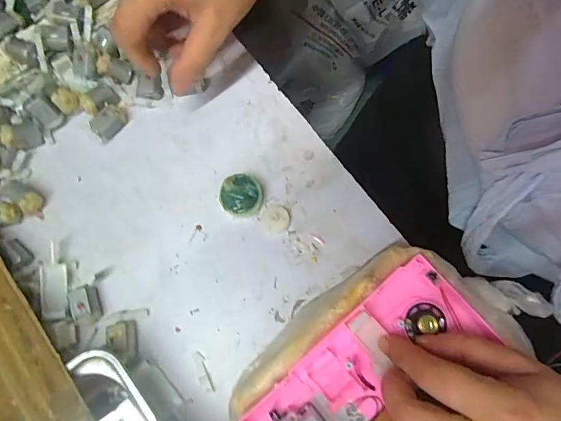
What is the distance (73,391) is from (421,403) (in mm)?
207

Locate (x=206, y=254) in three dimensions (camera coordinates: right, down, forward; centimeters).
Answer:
(-5.9, 3.5, 30.8)

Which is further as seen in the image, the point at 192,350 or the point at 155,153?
the point at 155,153

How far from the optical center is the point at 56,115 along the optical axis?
12.67 inches

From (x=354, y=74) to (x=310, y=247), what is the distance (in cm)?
77.1

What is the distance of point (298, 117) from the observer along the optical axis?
0.33m

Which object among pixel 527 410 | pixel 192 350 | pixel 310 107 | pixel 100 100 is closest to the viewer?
pixel 527 410

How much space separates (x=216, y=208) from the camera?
31.8 cm

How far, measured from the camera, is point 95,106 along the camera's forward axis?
0.32 meters

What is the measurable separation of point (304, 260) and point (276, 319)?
0.05 m

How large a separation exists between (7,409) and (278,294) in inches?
7.42

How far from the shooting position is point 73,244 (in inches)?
12.14

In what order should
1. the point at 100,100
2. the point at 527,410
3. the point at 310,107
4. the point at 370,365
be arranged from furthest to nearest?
the point at 310,107 → the point at 100,100 → the point at 370,365 → the point at 527,410

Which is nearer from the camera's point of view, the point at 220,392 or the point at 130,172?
the point at 220,392

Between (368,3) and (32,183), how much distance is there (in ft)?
2.24

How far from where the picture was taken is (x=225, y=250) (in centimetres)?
30.9

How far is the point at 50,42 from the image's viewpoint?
319 millimetres

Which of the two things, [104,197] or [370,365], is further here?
[104,197]

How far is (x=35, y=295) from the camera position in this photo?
28.7 cm

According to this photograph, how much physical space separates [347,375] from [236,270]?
0.11m

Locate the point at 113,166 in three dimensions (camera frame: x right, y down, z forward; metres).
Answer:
(-0.142, -0.037, 0.327)

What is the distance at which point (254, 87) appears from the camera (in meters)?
0.34

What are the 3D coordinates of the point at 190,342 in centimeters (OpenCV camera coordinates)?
(-6.9, 10.1, 29.4)
